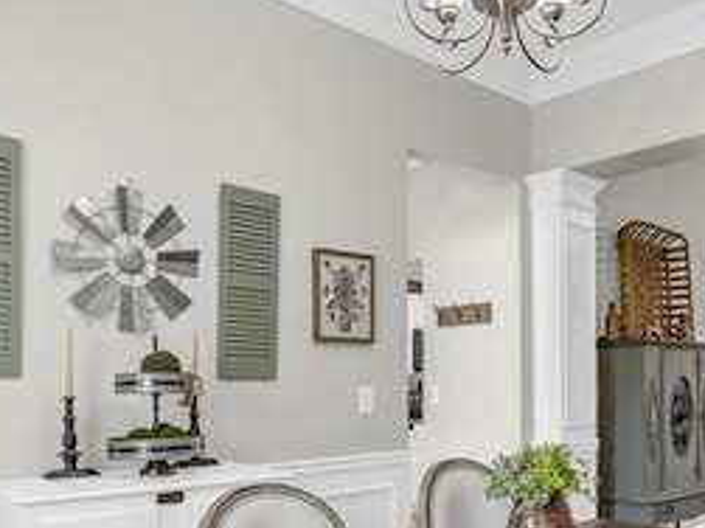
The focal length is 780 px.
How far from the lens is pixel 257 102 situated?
3.26m

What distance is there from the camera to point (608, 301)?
194 inches

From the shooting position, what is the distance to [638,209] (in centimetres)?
523

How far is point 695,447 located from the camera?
471 cm

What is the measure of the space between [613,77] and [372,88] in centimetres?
119

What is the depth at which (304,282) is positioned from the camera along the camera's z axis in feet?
10.8

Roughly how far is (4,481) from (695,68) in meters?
3.19

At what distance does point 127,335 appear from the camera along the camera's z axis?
280 centimetres

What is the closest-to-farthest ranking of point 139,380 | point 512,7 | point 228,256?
1. point 512,7
2. point 139,380
3. point 228,256

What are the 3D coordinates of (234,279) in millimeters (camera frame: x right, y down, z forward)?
(-425, 77, 3075)

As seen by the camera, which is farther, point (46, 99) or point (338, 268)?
point (338, 268)

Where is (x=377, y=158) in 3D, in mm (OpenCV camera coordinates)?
(137, -446, 3609)

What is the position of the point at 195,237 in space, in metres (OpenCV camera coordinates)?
(-0.55, -0.08, 3.01)

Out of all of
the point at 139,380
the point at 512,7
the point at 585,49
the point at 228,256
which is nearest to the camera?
the point at 512,7

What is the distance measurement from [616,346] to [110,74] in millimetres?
3078

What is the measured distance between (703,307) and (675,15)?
3086 millimetres

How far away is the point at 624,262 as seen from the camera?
5021 mm

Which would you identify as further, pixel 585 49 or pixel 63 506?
pixel 585 49

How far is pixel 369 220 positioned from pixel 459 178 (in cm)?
108

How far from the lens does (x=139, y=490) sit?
2308 millimetres

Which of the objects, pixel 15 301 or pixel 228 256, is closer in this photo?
pixel 15 301

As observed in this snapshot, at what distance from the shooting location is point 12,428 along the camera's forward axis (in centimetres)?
254

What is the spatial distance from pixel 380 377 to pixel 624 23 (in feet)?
6.46
